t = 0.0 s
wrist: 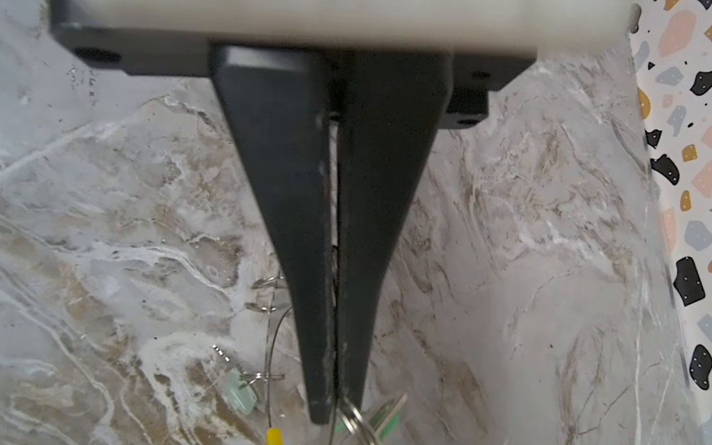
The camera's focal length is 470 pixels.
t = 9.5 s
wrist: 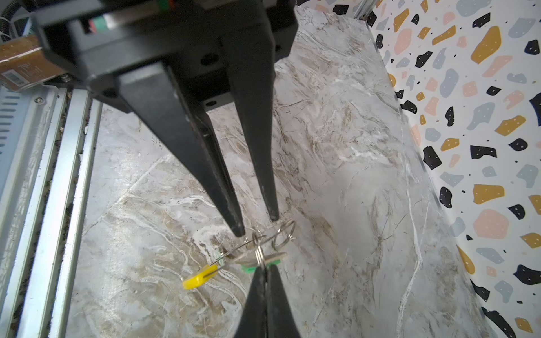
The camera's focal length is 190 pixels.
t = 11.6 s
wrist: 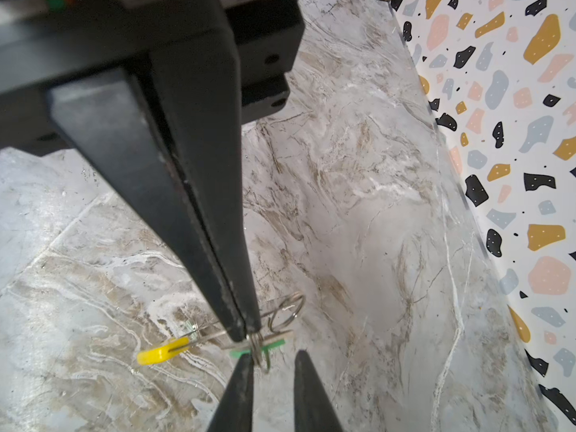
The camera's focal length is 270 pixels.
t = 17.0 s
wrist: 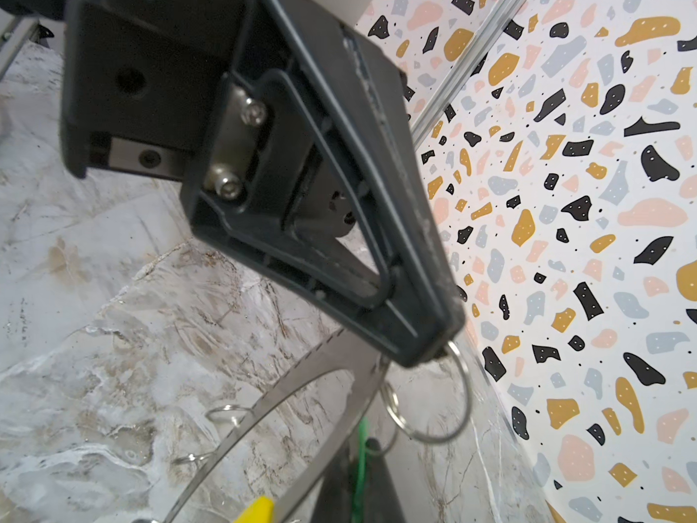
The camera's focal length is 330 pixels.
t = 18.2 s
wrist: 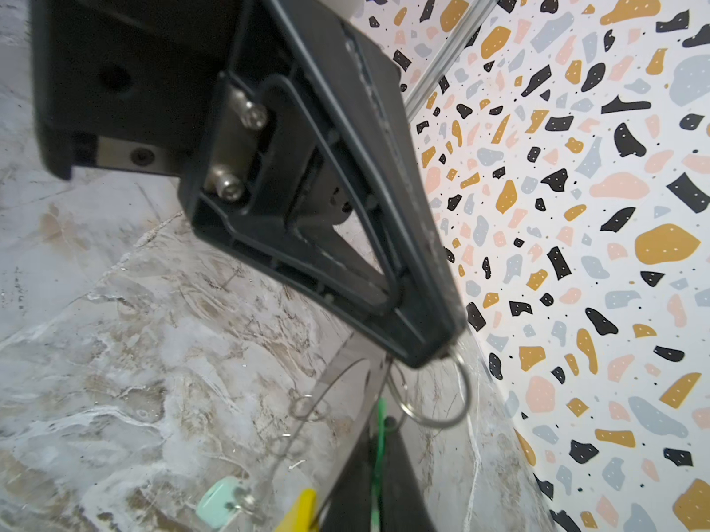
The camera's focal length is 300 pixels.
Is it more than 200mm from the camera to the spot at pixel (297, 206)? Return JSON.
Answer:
{"estimate": false}
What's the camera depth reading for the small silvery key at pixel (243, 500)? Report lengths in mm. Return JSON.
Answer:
{"estimate_mm": 280}
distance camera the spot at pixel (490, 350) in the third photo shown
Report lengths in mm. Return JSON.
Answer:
{"estimate_mm": 446}
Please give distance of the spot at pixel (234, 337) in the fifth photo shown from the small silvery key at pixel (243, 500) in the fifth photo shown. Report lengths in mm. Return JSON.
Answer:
{"estimate_mm": 146}
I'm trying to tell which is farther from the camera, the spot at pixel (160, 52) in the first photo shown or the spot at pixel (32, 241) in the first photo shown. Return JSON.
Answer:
{"estimate": "spot at pixel (32, 241) in the first photo shown"}
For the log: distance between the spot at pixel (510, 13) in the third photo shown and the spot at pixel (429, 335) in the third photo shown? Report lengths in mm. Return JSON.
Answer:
{"estimate_mm": 533}
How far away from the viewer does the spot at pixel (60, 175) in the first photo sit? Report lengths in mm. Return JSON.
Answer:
{"estimate_mm": 308}
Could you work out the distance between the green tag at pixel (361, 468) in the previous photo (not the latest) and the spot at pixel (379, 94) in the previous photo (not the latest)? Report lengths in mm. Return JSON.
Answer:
{"estimate_mm": 85}
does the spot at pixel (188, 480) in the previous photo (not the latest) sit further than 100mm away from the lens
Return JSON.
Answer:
{"estimate": true}
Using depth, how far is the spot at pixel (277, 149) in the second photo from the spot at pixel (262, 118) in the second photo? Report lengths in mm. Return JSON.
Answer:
{"estimate_mm": 310}
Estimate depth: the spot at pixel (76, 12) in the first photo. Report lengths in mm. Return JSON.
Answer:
{"estimate_mm": 83}
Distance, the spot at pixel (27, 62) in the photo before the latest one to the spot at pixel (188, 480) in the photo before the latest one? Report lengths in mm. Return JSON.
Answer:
{"estimate_mm": 556}
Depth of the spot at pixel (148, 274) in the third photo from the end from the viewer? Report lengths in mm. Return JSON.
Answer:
{"estimate_mm": 297}
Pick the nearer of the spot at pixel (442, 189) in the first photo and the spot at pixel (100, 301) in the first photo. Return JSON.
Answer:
{"estimate": "spot at pixel (100, 301) in the first photo"}
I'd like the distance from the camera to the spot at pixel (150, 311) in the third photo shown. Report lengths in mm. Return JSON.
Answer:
{"estimate_mm": 288}
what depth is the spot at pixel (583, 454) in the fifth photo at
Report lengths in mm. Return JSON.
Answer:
{"estimate_mm": 463}
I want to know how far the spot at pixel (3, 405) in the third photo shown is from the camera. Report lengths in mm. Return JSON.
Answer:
{"estimate_mm": 224}
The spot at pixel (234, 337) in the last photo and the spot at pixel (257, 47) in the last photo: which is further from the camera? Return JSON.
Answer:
{"estimate": "spot at pixel (234, 337) in the last photo"}
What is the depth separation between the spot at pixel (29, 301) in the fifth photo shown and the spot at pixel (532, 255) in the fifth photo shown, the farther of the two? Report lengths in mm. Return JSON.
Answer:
{"estimate_mm": 268}
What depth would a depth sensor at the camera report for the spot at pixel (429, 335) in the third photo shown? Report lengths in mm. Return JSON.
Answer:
{"estimate_mm": 412}
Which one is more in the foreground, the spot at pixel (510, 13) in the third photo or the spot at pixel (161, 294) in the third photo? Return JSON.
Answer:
{"estimate": "spot at pixel (161, 294) in the third photo"}
